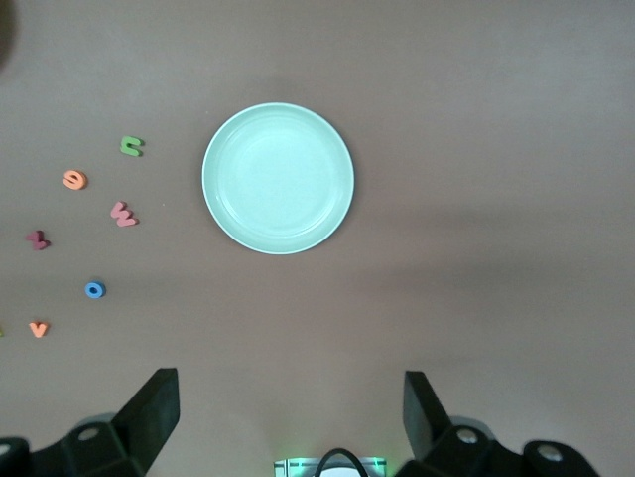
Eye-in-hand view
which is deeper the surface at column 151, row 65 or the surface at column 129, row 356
surface at column 129, row 356
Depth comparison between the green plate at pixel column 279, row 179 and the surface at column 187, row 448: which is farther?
surface at column 187, row 448
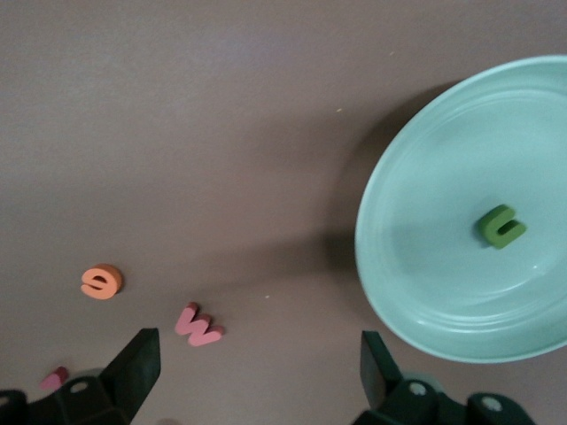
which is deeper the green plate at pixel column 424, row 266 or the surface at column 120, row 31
green plate at pixel column 424, row 266
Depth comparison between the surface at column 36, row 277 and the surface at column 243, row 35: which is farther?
surface at column 36, row 277
